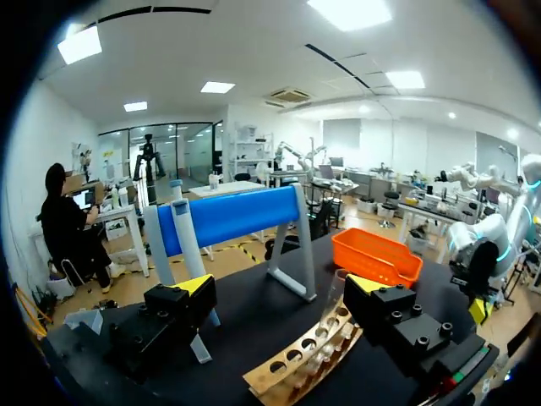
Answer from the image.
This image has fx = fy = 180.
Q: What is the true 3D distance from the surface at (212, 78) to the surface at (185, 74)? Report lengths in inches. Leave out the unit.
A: 21.1
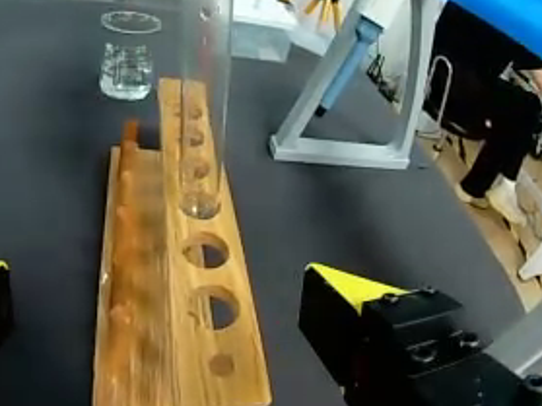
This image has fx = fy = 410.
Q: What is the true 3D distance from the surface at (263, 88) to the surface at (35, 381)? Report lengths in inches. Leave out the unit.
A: 16.9
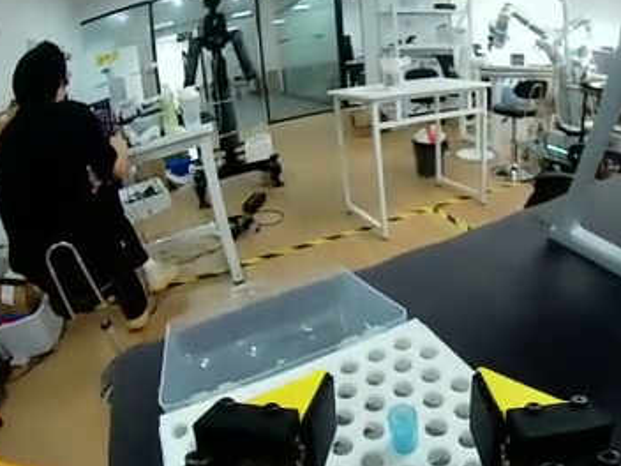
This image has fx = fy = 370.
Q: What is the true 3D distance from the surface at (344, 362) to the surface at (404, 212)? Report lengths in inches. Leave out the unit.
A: 83.1
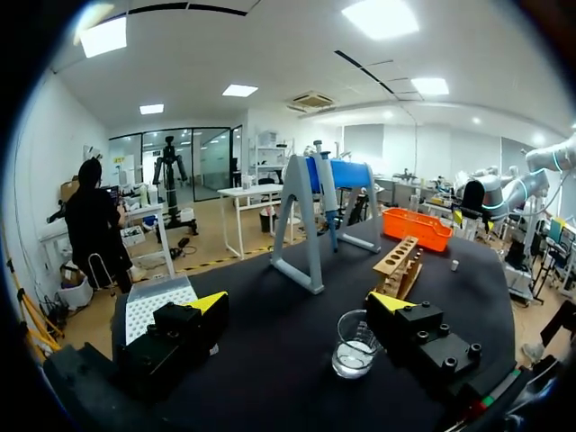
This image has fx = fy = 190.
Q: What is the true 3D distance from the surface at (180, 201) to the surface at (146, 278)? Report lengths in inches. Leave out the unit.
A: 159.7
